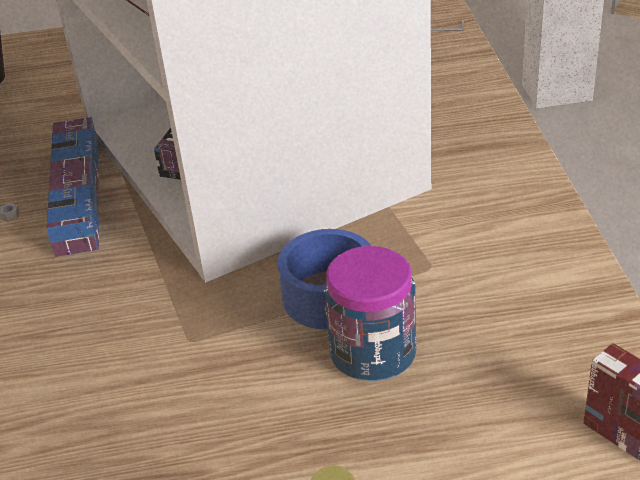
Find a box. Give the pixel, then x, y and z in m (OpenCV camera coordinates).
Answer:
(73,188), at (-0.267, -0.056, 1.100)

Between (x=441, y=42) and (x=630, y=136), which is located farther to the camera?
(x=630, y=136)

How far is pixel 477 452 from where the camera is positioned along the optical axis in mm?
831

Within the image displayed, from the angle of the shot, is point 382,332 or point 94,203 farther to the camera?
point 94,203

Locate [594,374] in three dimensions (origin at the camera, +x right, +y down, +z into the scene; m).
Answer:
(0.218, 0.107, 0.804)

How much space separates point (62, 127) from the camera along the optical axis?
1.20 meters

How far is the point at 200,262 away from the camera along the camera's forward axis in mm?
1008

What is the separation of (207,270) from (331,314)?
19.3cm

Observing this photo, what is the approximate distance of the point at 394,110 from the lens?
3.372 ft

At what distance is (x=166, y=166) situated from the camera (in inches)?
44.66

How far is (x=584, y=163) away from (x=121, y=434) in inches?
66.13

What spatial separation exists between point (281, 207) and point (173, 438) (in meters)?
0.27

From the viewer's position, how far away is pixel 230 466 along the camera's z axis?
2.748 ft

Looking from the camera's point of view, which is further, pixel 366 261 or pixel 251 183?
pixel 251 183

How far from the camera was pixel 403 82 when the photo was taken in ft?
3.33

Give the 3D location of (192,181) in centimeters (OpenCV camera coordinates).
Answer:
(-11.9, -5.5, 94.7)

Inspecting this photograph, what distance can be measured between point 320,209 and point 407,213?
0.10 metres

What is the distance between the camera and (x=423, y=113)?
1.05 meters
